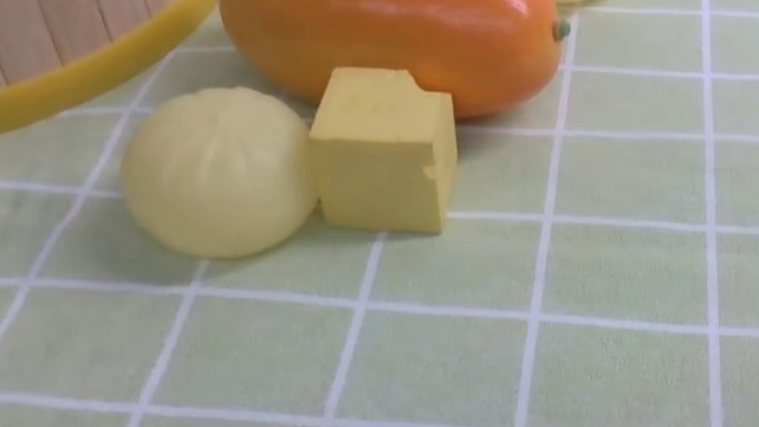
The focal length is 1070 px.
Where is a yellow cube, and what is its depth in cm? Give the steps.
Pixel: (382, 125)
Edge pixels: (379, 230), (388, 69)
Apparent size = √((388 − 379)² + (230 − 69)²) = 161 px
Real size ≈ 4.6 cm
Depth = focal length × real size ÷ apparent size = 1070 × 4.6 ÷ 161 = 30.6 cm
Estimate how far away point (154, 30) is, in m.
0.37
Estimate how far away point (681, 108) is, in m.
0.34
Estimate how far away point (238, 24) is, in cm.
33.4
